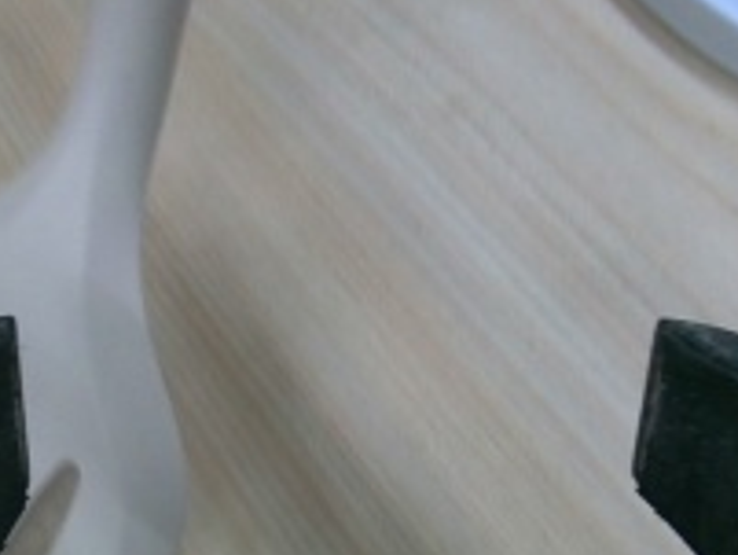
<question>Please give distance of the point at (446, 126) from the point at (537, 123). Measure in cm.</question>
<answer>approx. 1.9 cm</answer>
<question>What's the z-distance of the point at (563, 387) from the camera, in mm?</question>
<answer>approx. 159 mm</answer>
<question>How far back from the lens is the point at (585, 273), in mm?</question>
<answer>approx. 167 mm</answer>
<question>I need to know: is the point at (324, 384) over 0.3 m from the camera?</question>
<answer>no</answer>
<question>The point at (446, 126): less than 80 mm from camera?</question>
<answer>no</answer>
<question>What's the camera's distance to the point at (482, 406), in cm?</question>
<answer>approx. 15.8 cm</answer>
